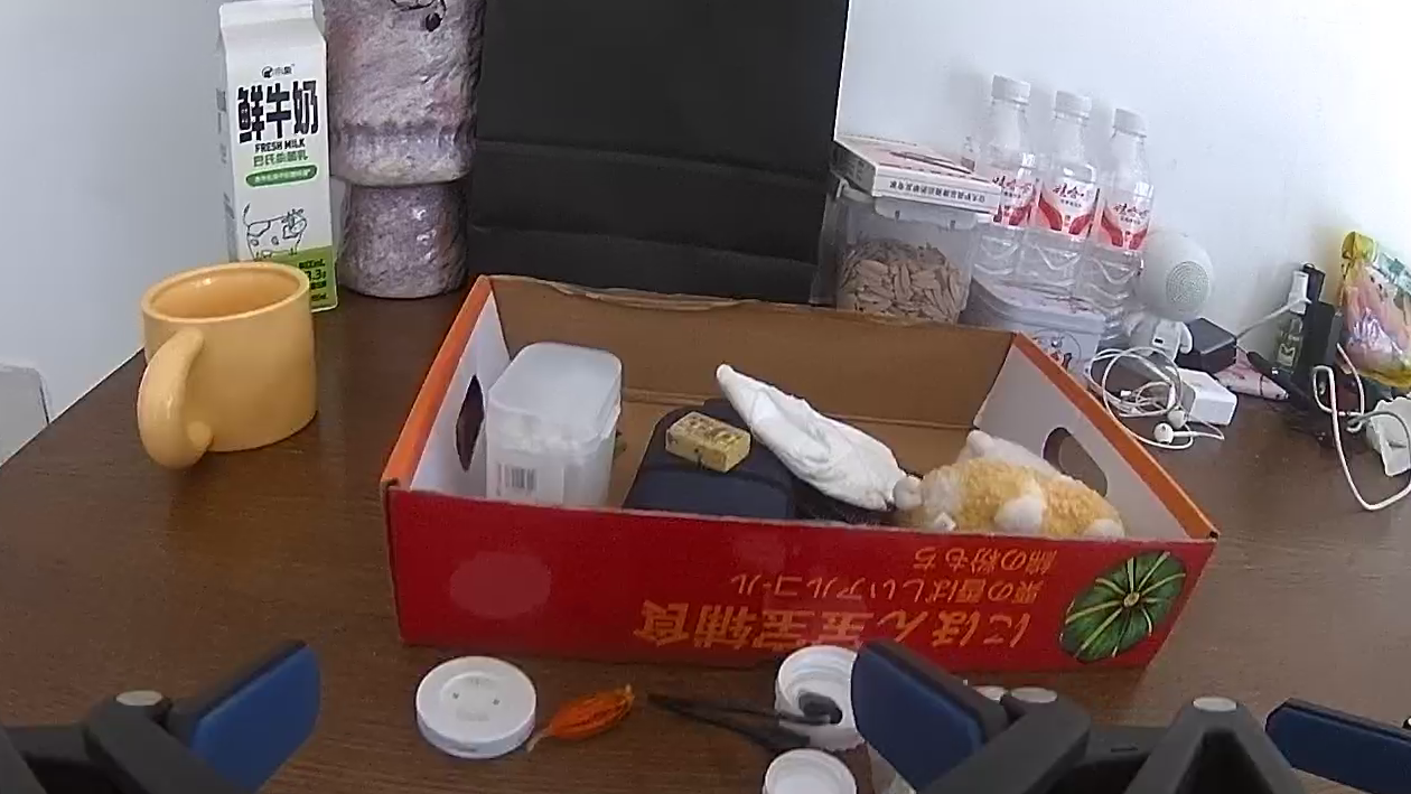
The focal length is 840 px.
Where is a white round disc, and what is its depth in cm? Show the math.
Position in the image: (477, 706)
Endpoints: (414, 708), (536, 708)
Size in pixels = 536 - 414 = 122 px
Actual size ≈ 4.1 cm
Distance = focal length × actual size / size in pixels = 840 × 4.1 / 122 = 28.2 cm
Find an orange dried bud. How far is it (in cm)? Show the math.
Position in the image: (586, 715)
Endpoints: (537, 732), (634, 702)
Size in pixels = √((634 - 537)² + (732 - 702)²) = 102 px
Actual size ≈ 3.4 cm
Distance = focal length × actual size / size in pixels = 840 × 3.4 / 102 = 28.0 cm
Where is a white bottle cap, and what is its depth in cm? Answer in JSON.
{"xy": [807, 790], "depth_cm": 24.3}
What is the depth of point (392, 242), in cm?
61.5
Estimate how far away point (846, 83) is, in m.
0.62
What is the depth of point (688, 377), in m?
0.49
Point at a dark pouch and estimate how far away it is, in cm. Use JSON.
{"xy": [704, 482], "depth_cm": 34.8}
